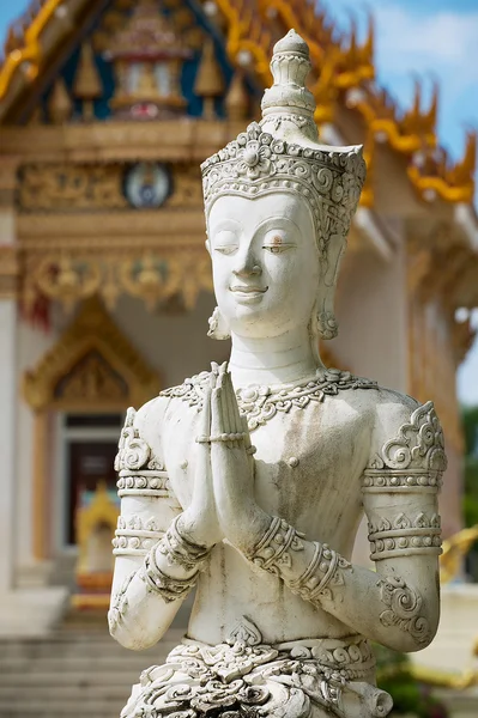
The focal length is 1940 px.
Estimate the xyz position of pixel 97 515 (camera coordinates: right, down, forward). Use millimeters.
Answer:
(-1105, 1222, 15195)

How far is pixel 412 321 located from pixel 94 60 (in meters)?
3.45

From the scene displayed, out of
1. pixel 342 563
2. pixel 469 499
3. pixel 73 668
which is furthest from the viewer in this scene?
pixel 469 499

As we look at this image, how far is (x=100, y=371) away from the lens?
15836mm

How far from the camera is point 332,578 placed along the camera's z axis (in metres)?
4.28

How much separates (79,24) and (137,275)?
1957 millimetres

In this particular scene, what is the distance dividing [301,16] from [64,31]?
1.76 m

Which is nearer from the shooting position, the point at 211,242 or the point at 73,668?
the point at 211,242

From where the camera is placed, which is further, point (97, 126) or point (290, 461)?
point (97, 126)

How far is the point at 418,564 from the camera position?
439cm

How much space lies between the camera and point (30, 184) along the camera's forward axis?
1448cm

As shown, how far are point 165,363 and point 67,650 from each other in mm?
3176

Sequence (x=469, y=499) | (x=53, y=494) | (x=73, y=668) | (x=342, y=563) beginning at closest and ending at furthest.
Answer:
1. (x=342, y=563)
2. (x=73, y=668)
3. (x=53, y=494)
4. (x=469, y=499)

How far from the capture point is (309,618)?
4.38m

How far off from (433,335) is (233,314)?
13.4m

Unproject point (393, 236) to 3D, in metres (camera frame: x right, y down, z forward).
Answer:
(1.21, -0.96, 15.24)

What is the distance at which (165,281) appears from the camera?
14086 millimetres

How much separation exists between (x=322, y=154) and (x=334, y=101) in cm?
953

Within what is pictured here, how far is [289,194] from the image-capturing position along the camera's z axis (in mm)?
4562

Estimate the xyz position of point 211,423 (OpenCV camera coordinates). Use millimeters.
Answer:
(-60, 139, 4223)

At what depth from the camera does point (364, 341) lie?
15062 mm

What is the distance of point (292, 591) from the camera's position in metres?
4.36

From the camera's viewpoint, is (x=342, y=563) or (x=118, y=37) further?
(x=118, y=37)
